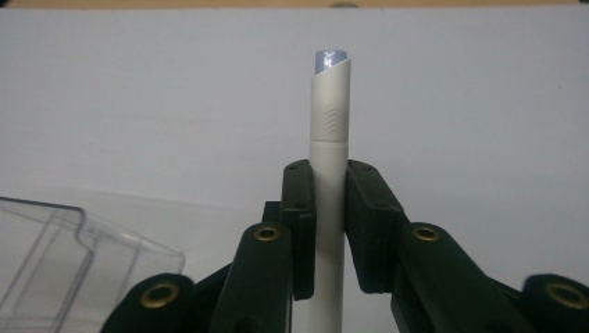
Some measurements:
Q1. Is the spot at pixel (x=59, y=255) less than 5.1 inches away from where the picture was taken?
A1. no

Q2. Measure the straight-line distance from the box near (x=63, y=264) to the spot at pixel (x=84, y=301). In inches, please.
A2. around 1.6 inches

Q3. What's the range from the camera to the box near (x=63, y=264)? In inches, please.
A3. around 9.6 inches

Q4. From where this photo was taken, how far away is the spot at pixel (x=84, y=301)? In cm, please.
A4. around 22.7 centimeters

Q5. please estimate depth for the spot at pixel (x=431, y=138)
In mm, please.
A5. around 249 millimeters

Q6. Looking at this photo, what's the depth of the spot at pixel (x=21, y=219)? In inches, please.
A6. around 10.7 inches

